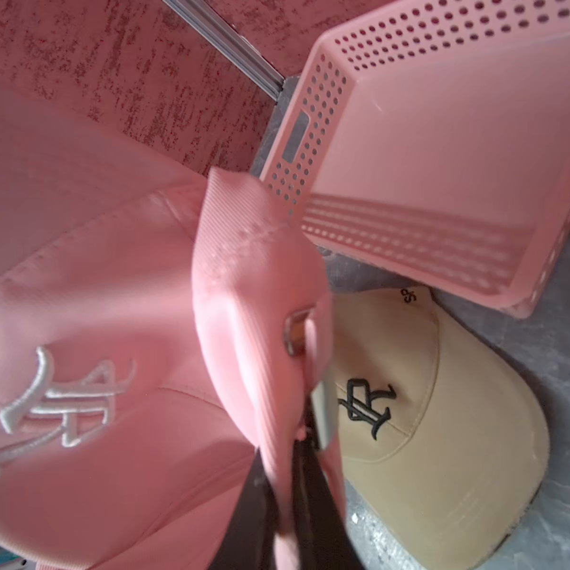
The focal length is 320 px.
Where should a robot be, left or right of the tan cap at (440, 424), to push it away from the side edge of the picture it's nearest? right
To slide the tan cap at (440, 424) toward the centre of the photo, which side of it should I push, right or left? right
